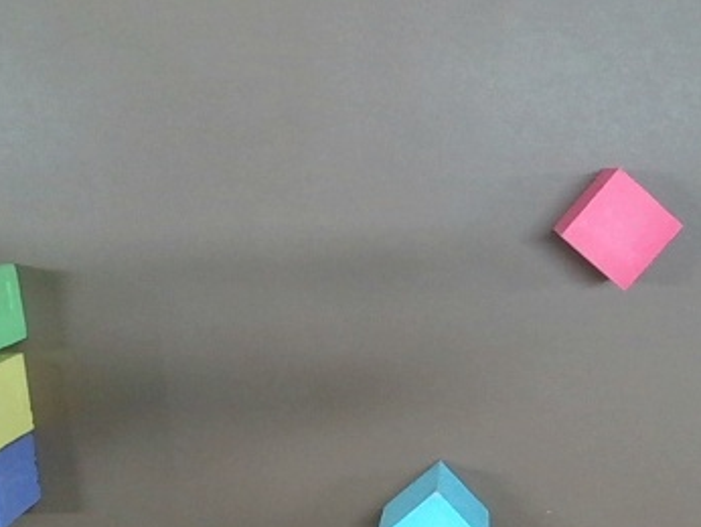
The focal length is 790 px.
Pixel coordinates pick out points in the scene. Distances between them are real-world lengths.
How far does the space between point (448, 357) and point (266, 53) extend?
0.868 ft

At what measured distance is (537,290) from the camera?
0.583 metres

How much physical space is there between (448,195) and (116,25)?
276 millimetres

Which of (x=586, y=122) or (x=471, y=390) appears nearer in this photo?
(x=586, y=122)

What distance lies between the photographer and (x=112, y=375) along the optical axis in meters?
0.641

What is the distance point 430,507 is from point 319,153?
27.2 centimetres

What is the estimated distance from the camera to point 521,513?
605 millimetres

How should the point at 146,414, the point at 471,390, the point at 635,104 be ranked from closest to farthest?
the point at 635,104 → the point at 471,390 → the point at 146,414

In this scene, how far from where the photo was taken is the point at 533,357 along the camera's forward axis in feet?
1.932

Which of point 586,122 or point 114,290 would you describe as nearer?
point 586,122

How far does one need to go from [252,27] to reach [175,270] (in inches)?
7.55

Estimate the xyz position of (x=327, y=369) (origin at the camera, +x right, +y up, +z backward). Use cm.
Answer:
(-1.7, -8.3, -61.4)

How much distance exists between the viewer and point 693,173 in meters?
0.555

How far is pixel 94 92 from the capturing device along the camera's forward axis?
2.017 feet

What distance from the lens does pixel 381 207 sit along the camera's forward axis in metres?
0.593

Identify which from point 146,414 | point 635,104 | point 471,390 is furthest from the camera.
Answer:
point 146,414

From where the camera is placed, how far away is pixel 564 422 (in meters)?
0.591

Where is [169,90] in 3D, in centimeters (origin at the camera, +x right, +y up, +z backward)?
(-13.3, 12.8, -60.6)

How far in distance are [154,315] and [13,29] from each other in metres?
0.236

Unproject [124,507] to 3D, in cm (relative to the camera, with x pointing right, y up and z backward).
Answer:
(-18.2, -19.9, -65.4)

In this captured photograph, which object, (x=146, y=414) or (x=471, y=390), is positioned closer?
(x=471, y=390)

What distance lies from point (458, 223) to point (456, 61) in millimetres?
118

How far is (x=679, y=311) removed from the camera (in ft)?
1.864
